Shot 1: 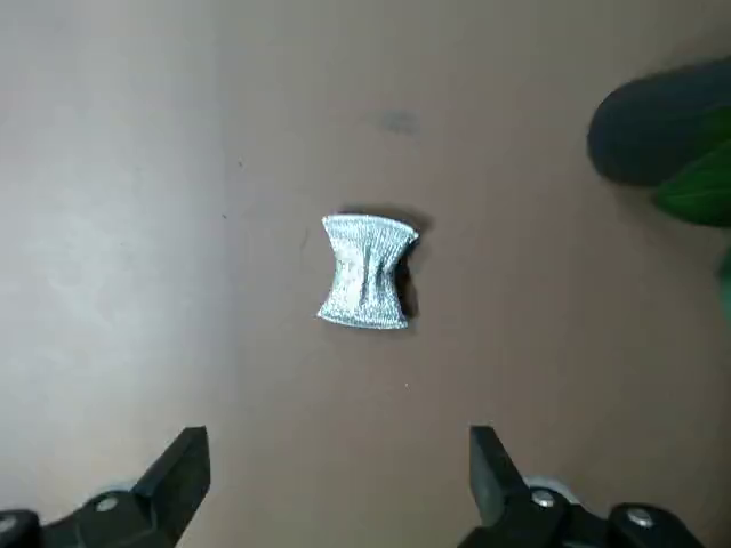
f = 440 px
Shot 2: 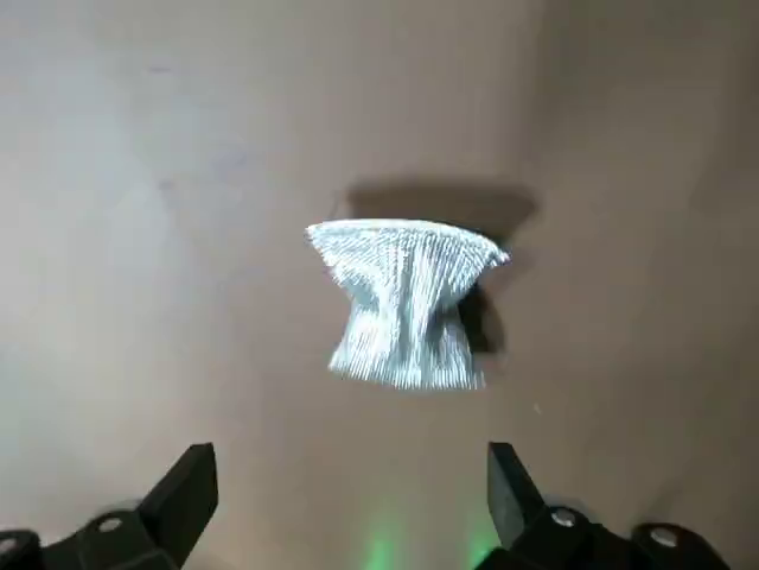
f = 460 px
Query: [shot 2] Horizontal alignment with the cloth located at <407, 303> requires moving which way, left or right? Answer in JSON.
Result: {"estimate": "right"}
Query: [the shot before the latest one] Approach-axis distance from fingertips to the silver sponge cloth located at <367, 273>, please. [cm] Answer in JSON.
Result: {"estimate_cm": 29.5}
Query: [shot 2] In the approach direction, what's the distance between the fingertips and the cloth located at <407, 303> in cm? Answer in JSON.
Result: {"estimate_cm": 9.9}
